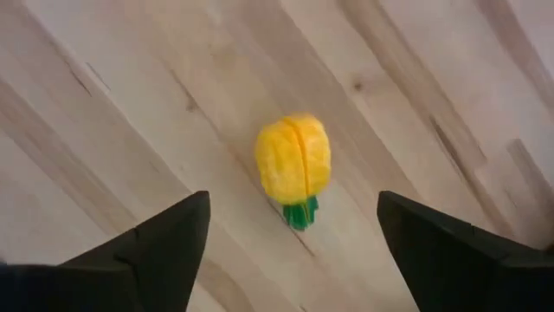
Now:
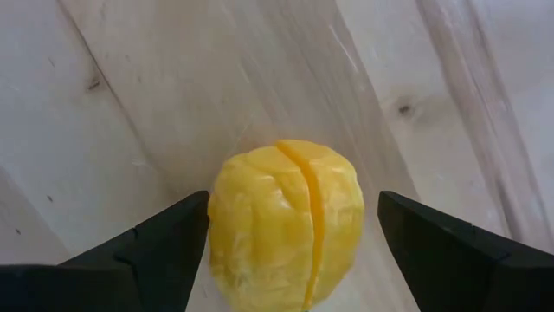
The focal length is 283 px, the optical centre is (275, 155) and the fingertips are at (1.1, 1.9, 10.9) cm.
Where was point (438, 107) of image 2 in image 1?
[379, 81]
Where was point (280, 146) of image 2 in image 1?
[282, 120]
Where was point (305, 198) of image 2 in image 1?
[295, 140]
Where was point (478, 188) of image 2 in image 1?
[418, 126]
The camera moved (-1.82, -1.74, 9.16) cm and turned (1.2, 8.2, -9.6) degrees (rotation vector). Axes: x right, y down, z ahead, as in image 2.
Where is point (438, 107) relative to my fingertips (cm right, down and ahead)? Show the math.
Same point in image 1: (379, 81)
Lens distortion: small
With the camera's turn undone = (379, 81) rotated by (-1.2, -8.2, 9.6) degrees = (345, 104)
Disparity in x = 345 - 438 = -93 px
Pixels from centre = 345 - 275 = 70 px
Depth = (focal length · move right - pixels from centre · move ahead) / disparity = (283 · (-1.82) - 70 · 9.16) / (-93) = (-515.06 - 641.2) / (-93) = -1156.26 / (-93) = 12.4 cm
Right of the camera = (x - centre x) · depth / focal length = (438 - 275) · 12.4 / 283 = 7.1 cm
Down from the camera = (y - centre y) · depth / focal length = (107 - 155) · 12.4 / 283 = -2.1 cm
From the fingertips = (right, down, depth) - fingertips = (7.1, -2.1, 12.4) - (1.1, 1.9, 10.9) = (6.0, -4.0, 1.5) cm
Is that point where the fingertips would close? no
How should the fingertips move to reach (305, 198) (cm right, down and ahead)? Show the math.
Same point in image 1: (295, 140)
Lens distortion: small
With the camera's turn undone = (295, 140) rotated by (-1.2, -8.2, 9.6) degrees = (256, 146)
Disparity in y = 146 - 198 = -52 px
Pixels from centre = 146 - 155 = -9 px
Depth = (focal length · move down - pixels from centre · move ahead) / disparity = (283 · (-1.74) - (-9) · 9.16) / (-52) = (-492.42 - (-82.44)) / (-52) = -409.98 / (-52) = 7.9 cm
Right of the camera = (x - centre x) · depth / focal length = (305 - 275) · 7.9 / 283 = 0.8 cm
Down from the camera = (y - centre y) · depth / focal length = (198 - 155) · 7.9 / 283 = 1.2 cm
From the fingertips = (right, down, depth) - fingertips = (0.8, 1.2, 7.9) - (1.1, 1.9, 10.9) = (-0.3, -0.7, -3.0) cm
Is that point where the fingertips would close? maybe
